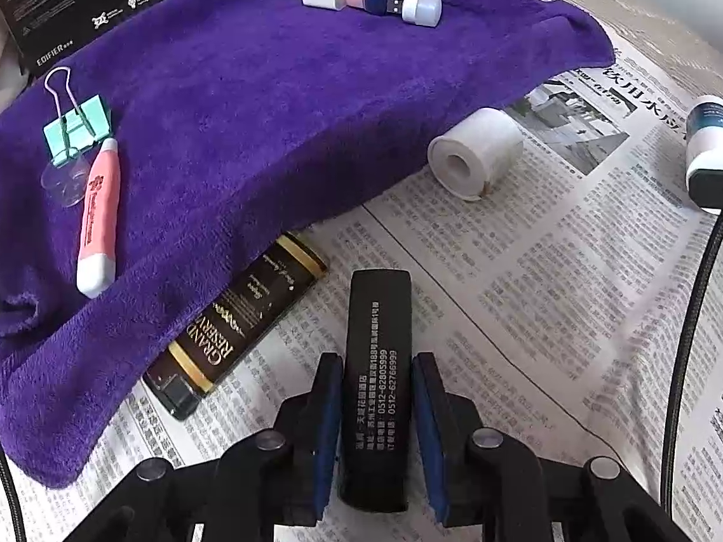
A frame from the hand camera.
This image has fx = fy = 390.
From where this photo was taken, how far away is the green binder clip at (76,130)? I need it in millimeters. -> The estimated depth of the green binder clip at (76,130) from the camera is 162 millimeters.
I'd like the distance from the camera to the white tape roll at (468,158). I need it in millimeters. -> In camera coordinates, the white tape roll at (468,158) has a depth of 141 millimeters.
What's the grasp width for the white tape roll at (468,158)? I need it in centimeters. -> The real-world width of the white tape roll at (468,158) is close to 2.7 centimeters.
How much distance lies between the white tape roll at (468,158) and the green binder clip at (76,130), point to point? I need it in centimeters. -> Between the white tape roll at (468,158) and the green binder clip at (76,130), the distance is 20.8 centimeters.
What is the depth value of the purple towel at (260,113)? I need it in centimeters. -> The purple towel at (260,113) lies at roughly 17.7 centimeters from the camera.
